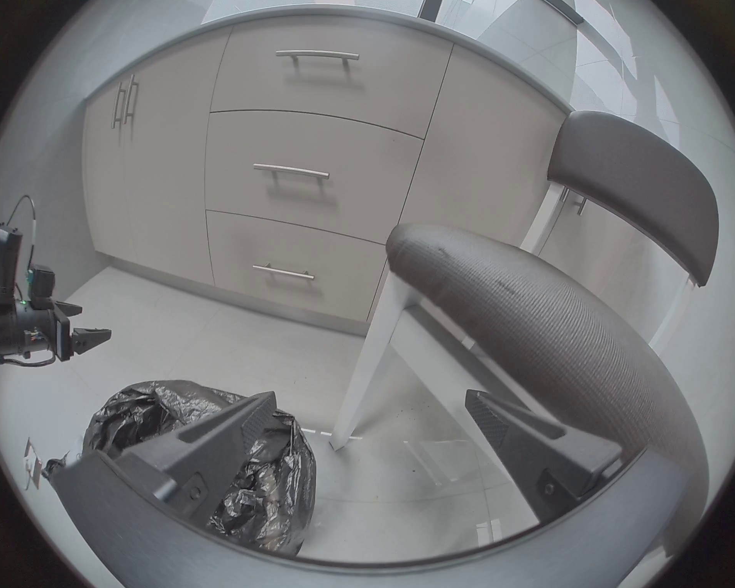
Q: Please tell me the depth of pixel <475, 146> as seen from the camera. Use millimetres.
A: Close to 299 mm.
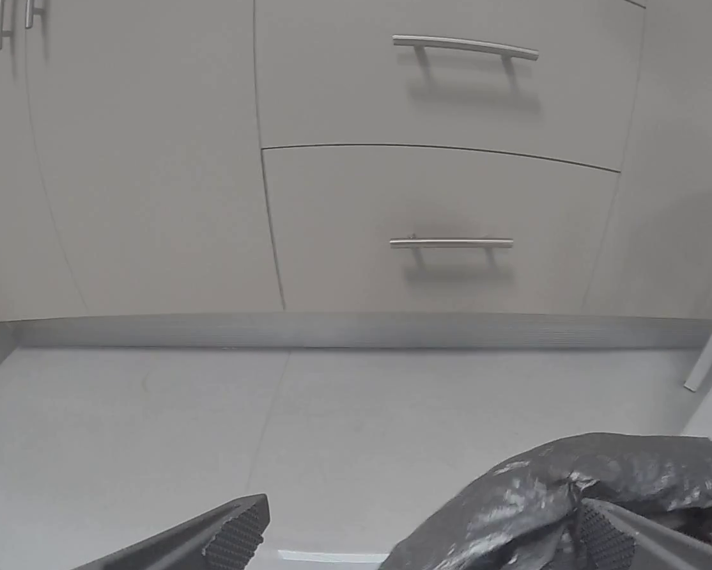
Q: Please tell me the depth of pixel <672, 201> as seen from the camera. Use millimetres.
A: Close to 344 mm.
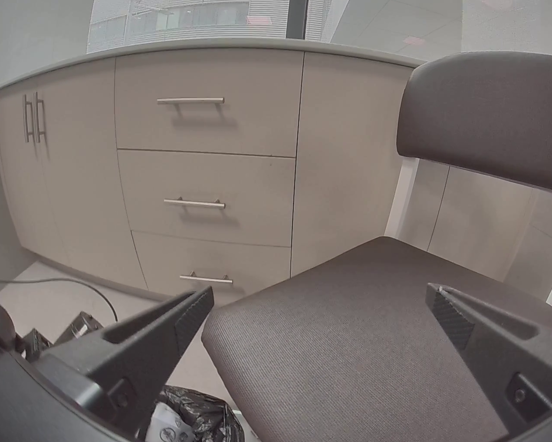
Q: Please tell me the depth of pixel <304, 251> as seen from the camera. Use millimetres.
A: Close to 566 mm.
